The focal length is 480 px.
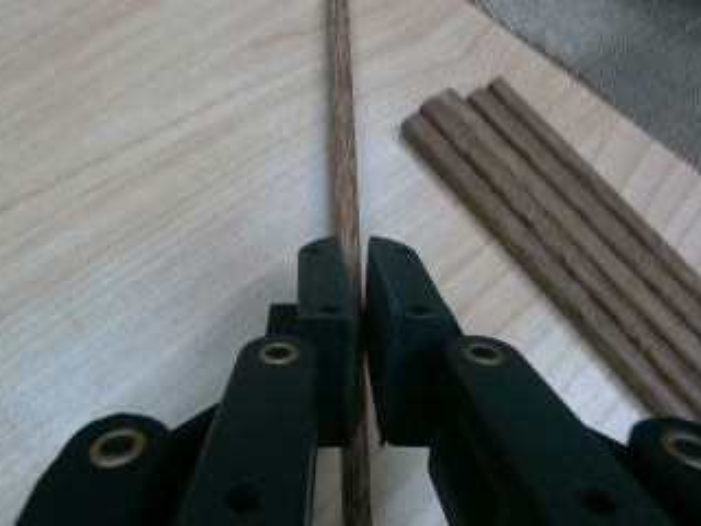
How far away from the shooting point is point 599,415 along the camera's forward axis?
118 millimetres

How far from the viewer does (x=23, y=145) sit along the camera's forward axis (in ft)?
0.428

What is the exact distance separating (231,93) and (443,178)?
70mm

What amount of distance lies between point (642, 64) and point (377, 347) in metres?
0.146

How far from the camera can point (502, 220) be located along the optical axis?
133 millimetres

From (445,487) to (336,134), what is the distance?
0.318 ft

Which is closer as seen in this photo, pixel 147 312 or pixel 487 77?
pixel 147 312

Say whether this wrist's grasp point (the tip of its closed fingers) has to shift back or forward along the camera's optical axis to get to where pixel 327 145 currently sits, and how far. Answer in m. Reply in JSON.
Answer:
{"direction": "forward", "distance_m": 0.027}

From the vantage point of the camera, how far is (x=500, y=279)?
0.426 feet

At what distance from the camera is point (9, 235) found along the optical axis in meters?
0.119

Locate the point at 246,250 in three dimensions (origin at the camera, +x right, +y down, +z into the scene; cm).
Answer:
(-2.8, -0.3, 12.5)

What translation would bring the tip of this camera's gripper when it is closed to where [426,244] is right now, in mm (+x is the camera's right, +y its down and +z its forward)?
(21, -13, 18)

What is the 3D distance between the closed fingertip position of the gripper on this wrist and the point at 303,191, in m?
0.037

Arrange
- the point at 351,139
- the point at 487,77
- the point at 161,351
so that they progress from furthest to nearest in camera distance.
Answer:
the point at 487,77
the point at 351,139
the point at 161,351

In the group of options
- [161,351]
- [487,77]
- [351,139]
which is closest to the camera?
[161,351]

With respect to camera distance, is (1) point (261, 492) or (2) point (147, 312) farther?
(2) point (147, 312)

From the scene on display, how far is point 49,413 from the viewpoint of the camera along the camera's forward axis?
104 mm

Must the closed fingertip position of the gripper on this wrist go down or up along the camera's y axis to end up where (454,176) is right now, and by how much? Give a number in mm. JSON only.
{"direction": "up", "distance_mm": 32}

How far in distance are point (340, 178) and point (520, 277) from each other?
0.180 ft

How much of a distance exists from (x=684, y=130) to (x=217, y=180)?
0.145m

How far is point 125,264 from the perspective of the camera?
12.0 cm

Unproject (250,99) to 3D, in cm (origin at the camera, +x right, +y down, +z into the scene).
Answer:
(-3.1, -5.1, 14.5)

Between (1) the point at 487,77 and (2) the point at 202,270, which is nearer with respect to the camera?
(2) the point at 202,270

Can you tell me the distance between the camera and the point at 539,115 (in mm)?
154

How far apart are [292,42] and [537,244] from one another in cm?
10.0

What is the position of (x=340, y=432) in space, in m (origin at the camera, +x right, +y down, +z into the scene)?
(-0.002, 0.029, 0.081)

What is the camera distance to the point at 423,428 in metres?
0.082
